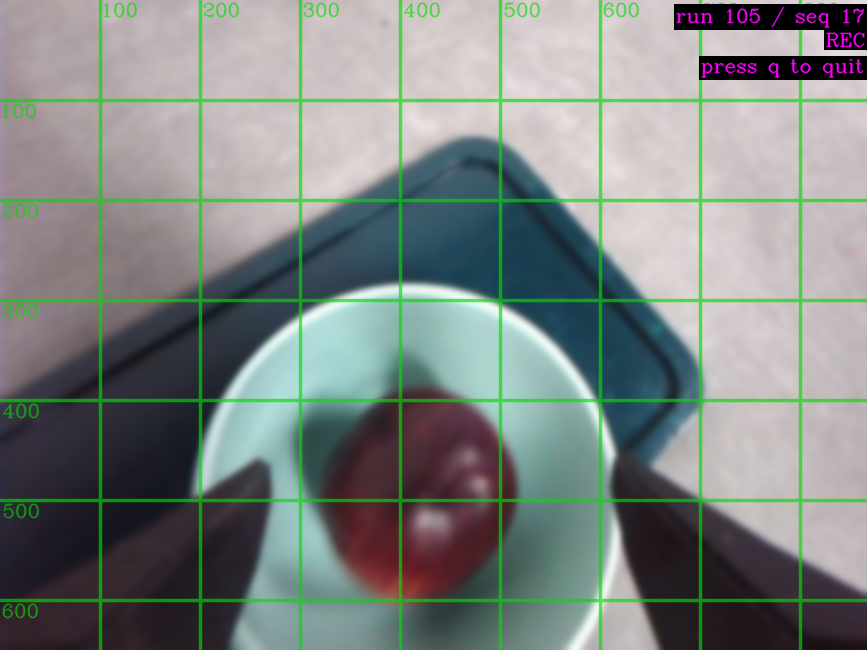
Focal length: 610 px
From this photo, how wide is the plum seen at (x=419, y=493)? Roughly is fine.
~57 mm

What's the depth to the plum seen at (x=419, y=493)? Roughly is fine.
~174 mm

